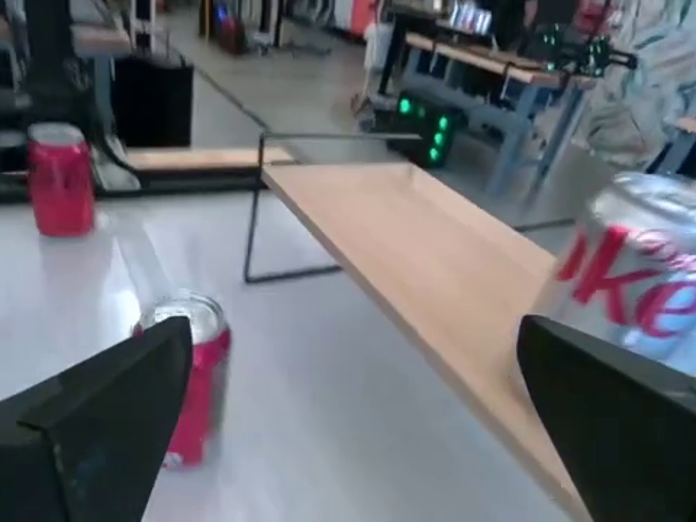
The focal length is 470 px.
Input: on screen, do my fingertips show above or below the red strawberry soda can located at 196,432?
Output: above
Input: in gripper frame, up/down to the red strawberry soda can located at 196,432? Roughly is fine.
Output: 169 mm down
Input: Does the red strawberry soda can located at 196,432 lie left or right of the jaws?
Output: left
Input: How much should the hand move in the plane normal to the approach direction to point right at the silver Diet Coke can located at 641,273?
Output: 135 mm right, then 24 mm down
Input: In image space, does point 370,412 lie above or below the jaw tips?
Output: below
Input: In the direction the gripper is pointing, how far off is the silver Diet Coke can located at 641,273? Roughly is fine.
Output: approximately 98 mm
